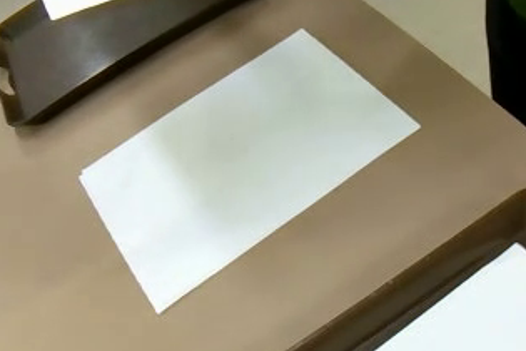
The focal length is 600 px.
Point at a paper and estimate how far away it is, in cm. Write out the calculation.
Position in the image: (252, 149)
Endpoints: (117, 244), (357, 74)
Apparent span = √((357 − 117)² + (244 − 74)²) = 294 px
Physical span ≈ 29.7 cm
Distance from the camera = focal length × physical span ÷ apparent span = 600 × 29.7 ÷ 294 = 60.6 cm
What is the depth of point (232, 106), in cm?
62.4
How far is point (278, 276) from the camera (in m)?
0.50
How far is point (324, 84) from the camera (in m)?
0.61
